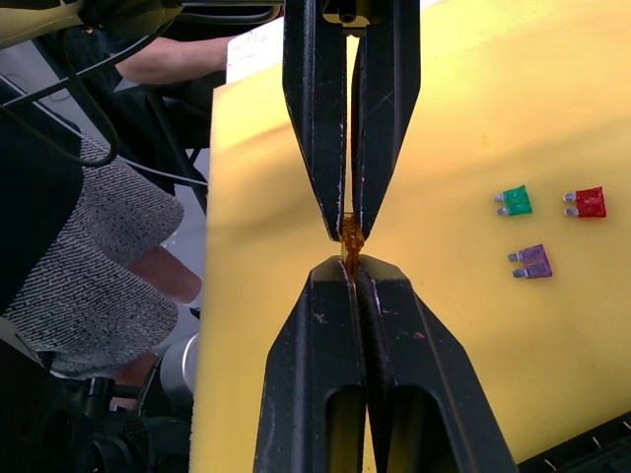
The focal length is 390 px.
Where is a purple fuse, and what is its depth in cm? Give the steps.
Location: (530, 262)
Opposite edges: (525, 248), (534, 278)
Size in pixels = sqrt((534 - 525)^2 + (278 - 248)^2) = 31 px
Physical size ≈ 1.7 cm
Depth = focal length * physical size / size in pixels = 390 * 1.7 / 31 = 21.4 cm
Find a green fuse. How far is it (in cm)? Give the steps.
Location: (515, 200)
Opposite edges: (508, 189), (516, 215)
Size in pixels = sqrt((516 - 508)^2 + (215 - 189)^2) = 27 px
Physical size ≈ 1.7 cm
Depth = focal length * physical size / size in pixels = 390 * 1.7 / 27 = 24.6 cm
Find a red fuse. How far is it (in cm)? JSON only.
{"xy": [589, 202], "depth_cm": 21.5}
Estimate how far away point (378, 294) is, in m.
0.072
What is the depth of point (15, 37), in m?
0.211
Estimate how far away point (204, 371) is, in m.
0.250
